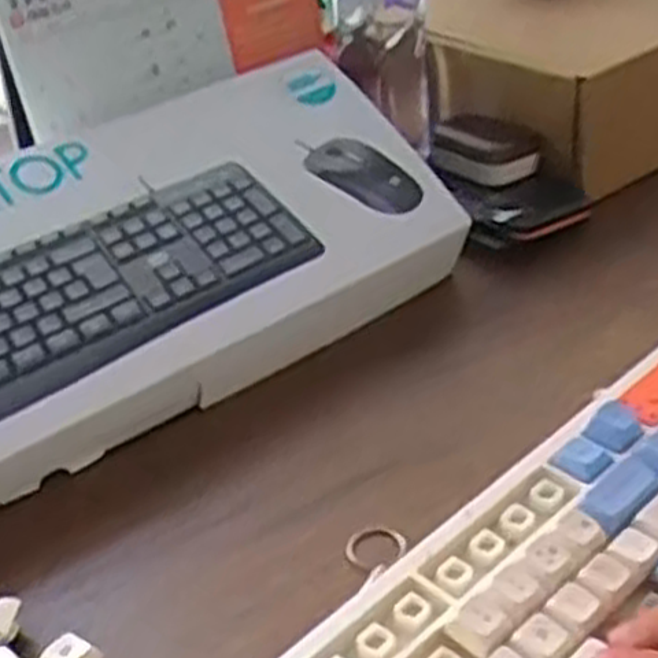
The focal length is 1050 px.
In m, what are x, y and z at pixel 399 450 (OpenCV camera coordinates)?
(0.034, 0.058, 0.507)

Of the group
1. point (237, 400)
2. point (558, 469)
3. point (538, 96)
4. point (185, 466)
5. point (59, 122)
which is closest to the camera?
point (558, 469)

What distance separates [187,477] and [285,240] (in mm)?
142

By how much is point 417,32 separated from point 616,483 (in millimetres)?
403

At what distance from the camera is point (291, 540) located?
45.0 centimetres

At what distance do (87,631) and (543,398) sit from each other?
0.818ft

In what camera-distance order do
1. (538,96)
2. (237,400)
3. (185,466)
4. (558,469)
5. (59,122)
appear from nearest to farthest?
1. (558,469)
2. (185,466)
3. (237,400)
4. (59,122)
5. (538,96)

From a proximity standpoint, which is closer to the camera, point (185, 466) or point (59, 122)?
point (185, 466)

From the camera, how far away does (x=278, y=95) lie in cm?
62.0

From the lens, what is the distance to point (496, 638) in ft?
1.18

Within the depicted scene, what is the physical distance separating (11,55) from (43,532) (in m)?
0.27

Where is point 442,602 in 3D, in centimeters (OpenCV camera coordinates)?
(4.1, 9.9, 38.1)

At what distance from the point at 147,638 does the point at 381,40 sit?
465 mm

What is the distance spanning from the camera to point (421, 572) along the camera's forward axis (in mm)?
390

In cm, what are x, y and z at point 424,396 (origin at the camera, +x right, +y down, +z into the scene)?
(4.9, 3.5, 54.4)

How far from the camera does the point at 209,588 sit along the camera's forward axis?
17.00 inches

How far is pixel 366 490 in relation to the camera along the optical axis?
1.583ft

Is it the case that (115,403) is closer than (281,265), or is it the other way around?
(115,403)

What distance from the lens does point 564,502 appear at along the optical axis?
0.42 meters

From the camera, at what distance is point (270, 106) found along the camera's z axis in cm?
61.8

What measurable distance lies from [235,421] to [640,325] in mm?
235

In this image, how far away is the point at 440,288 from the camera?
2.019 ft

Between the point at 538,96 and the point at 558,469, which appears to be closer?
the point at 558,469
